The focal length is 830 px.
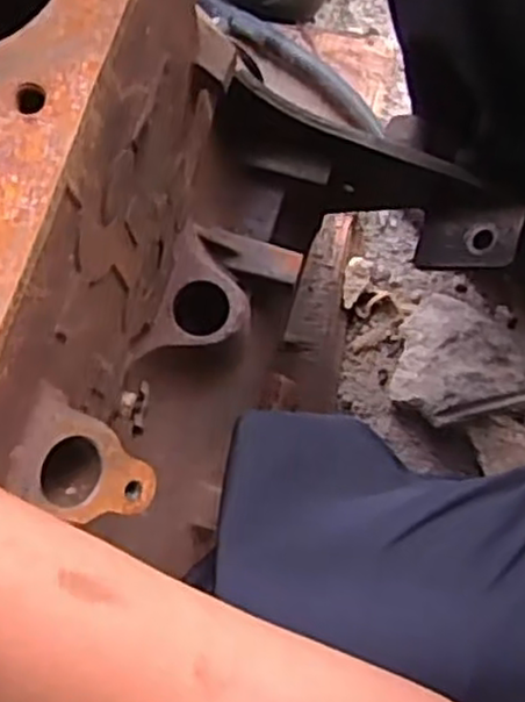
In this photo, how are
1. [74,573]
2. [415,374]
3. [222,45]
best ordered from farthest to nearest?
[415,374], [222,45], [74,573]

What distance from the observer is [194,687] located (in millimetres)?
210

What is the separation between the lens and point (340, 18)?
0.830 metres

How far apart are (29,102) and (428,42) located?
0.243 meters

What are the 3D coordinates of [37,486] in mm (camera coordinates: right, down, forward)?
(-82, 49, 301)

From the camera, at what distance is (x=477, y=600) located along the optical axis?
316 mm

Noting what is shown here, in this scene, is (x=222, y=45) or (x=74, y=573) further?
(x=222, y=45)

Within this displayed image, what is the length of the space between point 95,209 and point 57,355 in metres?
0.058

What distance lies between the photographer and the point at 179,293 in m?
0.471

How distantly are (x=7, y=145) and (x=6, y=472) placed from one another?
113mm

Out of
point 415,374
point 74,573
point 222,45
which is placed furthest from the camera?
point 415,374

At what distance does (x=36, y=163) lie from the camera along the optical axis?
258 mm

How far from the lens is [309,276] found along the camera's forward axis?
28.94 inches

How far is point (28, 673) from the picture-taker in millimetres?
198

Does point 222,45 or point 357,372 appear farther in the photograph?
point 357,372

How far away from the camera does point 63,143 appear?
0.259 metres

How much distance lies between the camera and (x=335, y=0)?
0.836 m

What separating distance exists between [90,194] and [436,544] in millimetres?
192

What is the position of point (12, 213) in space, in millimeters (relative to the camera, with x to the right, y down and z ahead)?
(-77, -42, 255)

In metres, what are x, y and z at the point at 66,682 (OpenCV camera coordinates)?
(-0.047, 0.080, 0.201)

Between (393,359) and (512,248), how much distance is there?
0.261 metres

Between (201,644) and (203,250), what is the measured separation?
308 millimetres
